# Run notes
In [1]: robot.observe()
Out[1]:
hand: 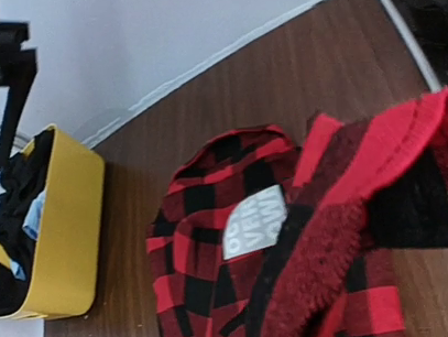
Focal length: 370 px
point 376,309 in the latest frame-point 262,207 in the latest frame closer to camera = Point 376,309 in the latest frame.
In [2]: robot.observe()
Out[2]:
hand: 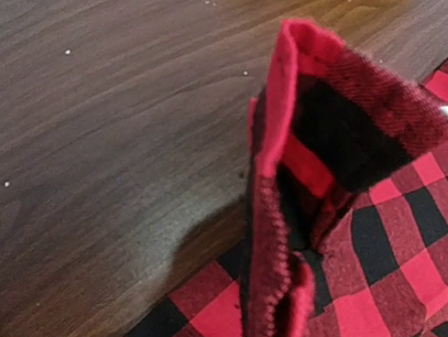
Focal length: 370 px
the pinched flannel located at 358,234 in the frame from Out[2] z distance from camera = 10 in.
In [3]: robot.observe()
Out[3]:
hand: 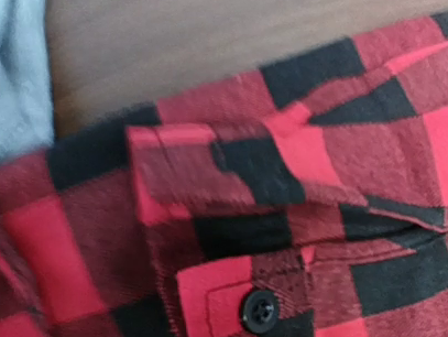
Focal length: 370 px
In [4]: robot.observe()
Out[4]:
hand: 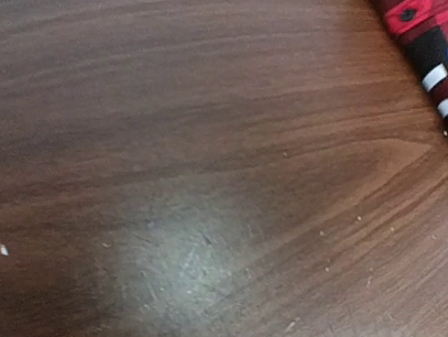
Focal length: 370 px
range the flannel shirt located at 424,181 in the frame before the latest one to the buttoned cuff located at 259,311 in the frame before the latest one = 3 in.
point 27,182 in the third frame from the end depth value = 9 in.
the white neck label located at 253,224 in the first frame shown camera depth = 14 in.
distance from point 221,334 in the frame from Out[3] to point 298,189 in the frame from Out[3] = 2 in.
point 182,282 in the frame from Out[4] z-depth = 6 in.
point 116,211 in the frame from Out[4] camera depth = 6 in.
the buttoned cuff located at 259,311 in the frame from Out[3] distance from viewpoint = 3 in.
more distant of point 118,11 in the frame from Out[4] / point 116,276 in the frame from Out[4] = Point 118,11 in the frame from Out[4].
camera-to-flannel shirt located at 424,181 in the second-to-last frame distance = 4 in.
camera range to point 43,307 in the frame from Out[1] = 18 in.
